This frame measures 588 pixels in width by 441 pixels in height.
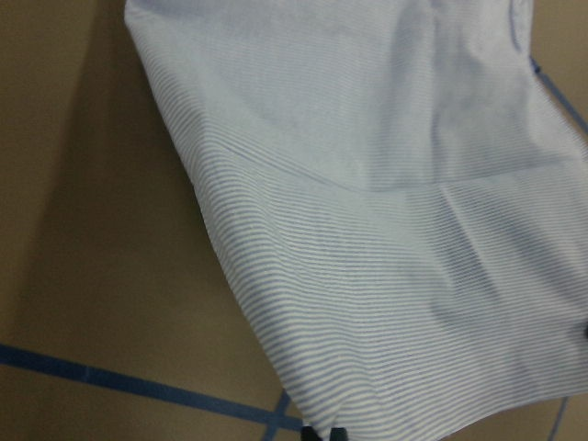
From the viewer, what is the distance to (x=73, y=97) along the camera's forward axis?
0.227 m

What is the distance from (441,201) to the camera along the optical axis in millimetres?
293

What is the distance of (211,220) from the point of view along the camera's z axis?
6.82 inches

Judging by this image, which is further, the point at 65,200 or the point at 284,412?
the point at 284,412

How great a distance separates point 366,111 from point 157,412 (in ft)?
0.759

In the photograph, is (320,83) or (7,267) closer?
(7,267)

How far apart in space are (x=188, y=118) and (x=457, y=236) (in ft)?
0.617

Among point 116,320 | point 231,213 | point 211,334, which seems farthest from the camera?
point 211,334

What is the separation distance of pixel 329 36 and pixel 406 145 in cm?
8.9

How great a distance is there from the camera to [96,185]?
235 mm

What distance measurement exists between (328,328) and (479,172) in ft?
0.700

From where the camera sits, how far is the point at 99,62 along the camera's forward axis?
231mm

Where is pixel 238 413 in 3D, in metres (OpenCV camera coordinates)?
(-0.036, 0.124, 0.278)

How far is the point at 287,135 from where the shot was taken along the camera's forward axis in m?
0.252

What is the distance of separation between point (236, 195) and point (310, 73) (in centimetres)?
13.1

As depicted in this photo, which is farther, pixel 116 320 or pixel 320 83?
pixel 320 83

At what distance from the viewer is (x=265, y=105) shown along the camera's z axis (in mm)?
249

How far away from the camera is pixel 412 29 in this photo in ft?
1.021

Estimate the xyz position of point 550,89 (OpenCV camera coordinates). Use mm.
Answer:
(260, -135, 432)

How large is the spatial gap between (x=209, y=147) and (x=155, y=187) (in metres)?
0.078

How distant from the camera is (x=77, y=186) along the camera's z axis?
9.11 inches

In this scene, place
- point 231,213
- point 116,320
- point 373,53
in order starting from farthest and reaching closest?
point 373,53 → point 116,320 → point 231,213

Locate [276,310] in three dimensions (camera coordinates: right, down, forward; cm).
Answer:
(-0.6, 3.1, 15.1)
